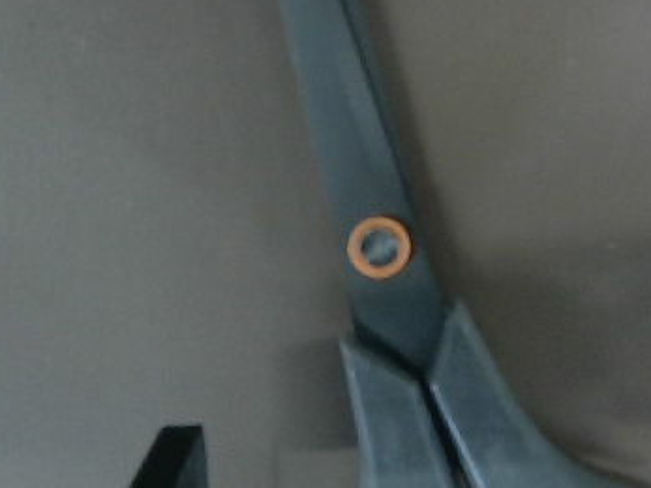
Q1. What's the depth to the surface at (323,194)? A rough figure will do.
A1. 0.17 meters

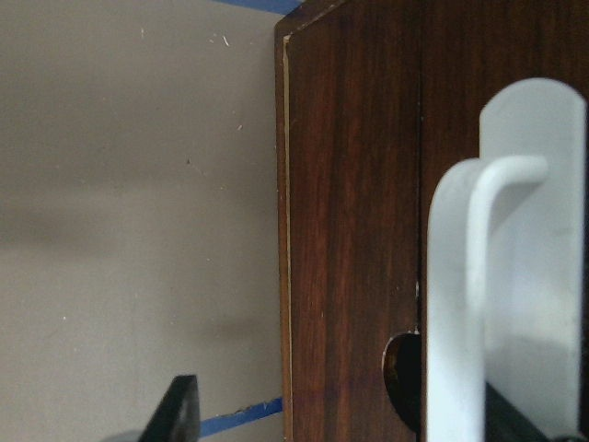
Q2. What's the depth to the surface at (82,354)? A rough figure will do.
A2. 0.21 meters

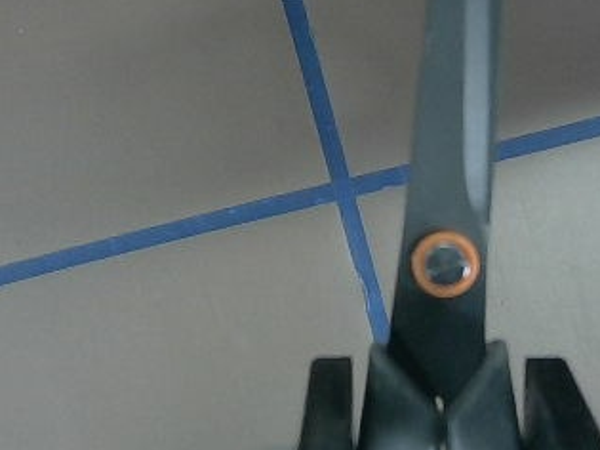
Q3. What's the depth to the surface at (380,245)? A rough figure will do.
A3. 0.45 meters

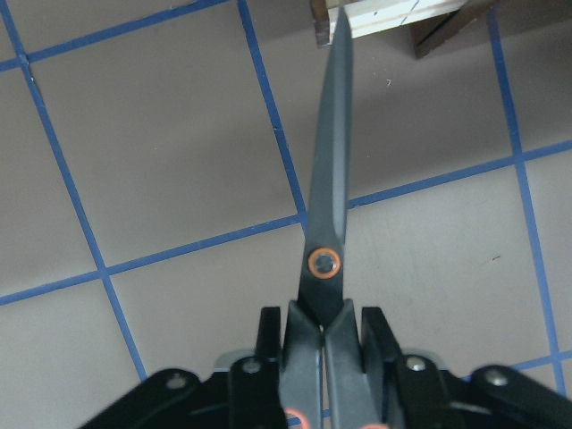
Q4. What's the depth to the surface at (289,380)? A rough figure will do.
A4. 0.13 meters

